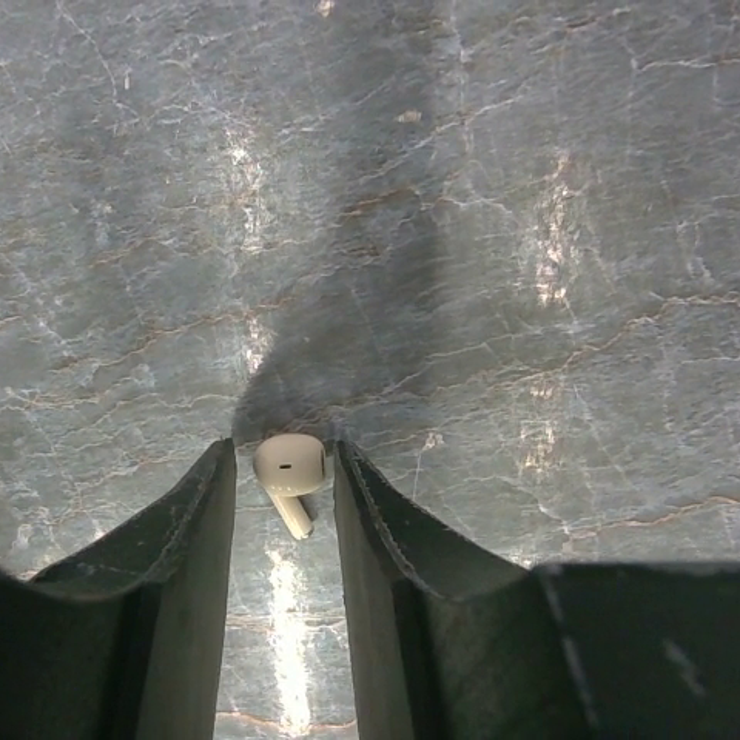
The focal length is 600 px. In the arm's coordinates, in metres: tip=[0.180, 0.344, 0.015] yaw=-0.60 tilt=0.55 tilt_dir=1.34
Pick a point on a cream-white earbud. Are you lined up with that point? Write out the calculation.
Cream-white earbud: pixel (290, 467)
Where the gripper would land: (285, 455)
Gap right in the picture ≈ 0.002 m
Gap up in the picture ≈ 0.000 m
Picture right, in the arm's axes = (cos(yaw), sin(yaw)) = (cos(-0.60), sin(-0.60)) = (0.825, -0.565)
Picture up, in the arm's axes = (-sin(yaw), cos(yaw)) = (0.565, 0.825)
Move = gap right × picture right + gap up × picture up = 0.002 × (0.825, -0.565) + 0.000 × (0.565, 0.825) = (0.002, -0.001) m
Goal = tip + move = (0.180, 0.344) + (0.002, -0.001) = (0.182, 0.343) m
Length of the move = √(0.002² + (-0.001)²) = 0.002 m
Lined up (within 0.02 m)? 0.002 < 0.02, so yes
